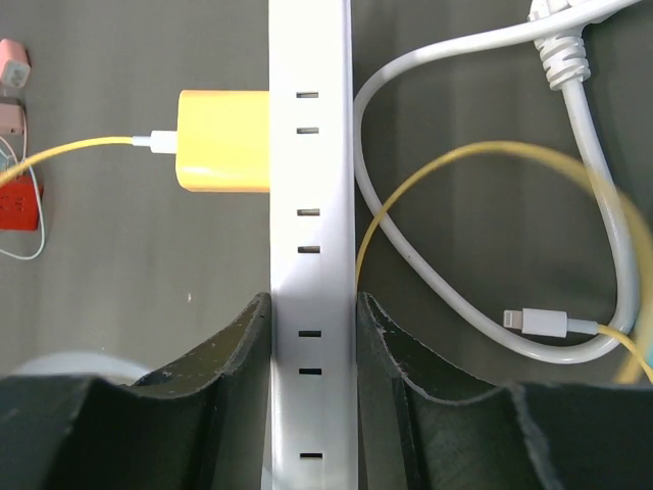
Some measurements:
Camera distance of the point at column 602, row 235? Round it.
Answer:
In camera coordinates, the point at column 602, row 235 has a depth of 15 centimetres.
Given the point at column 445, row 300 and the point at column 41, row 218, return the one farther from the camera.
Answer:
Comparing the point at column 445, row 300 with the point at column 41, row 218, the object at greater depth is the point at column 41, row 218.
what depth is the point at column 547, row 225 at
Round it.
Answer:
From where the picture was taken, the point at column 547, row 225 is about 16 centimetres away.
